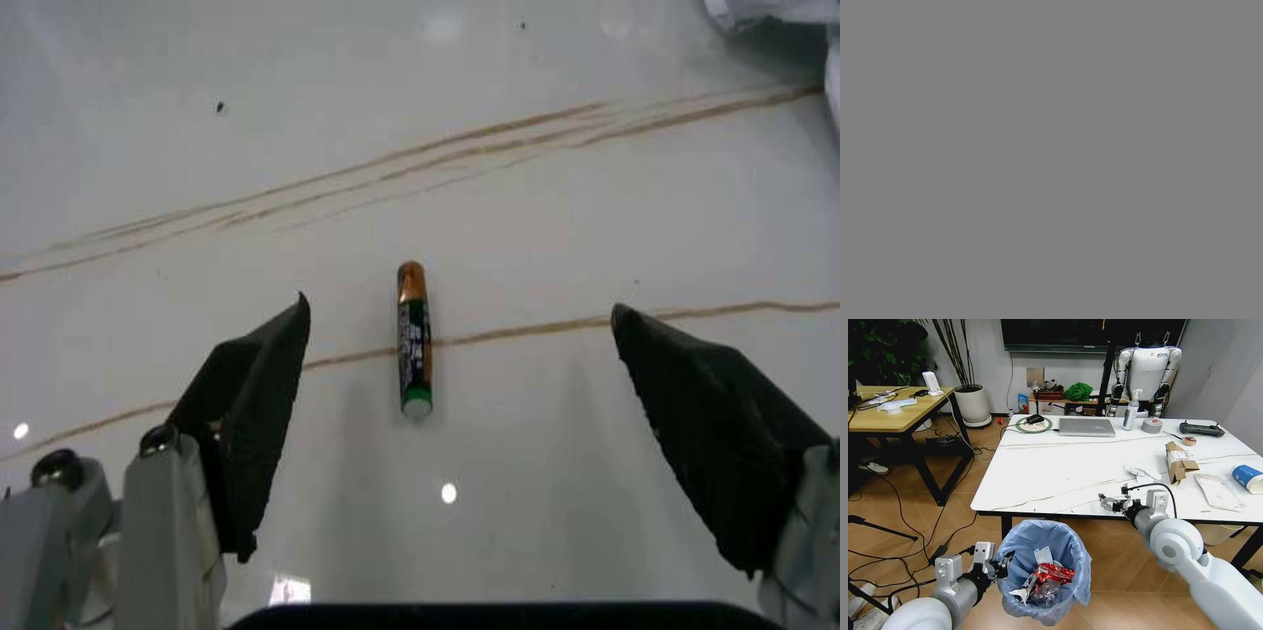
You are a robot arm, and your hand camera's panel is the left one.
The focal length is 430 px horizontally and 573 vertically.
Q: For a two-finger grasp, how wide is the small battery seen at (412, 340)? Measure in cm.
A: The width across the small battery seen at (412, 340) works out to 1.1 cm.
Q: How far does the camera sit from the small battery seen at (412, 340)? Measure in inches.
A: The estimated depth of the small battery seen at (412, 340) from the camera is 5.4 in.
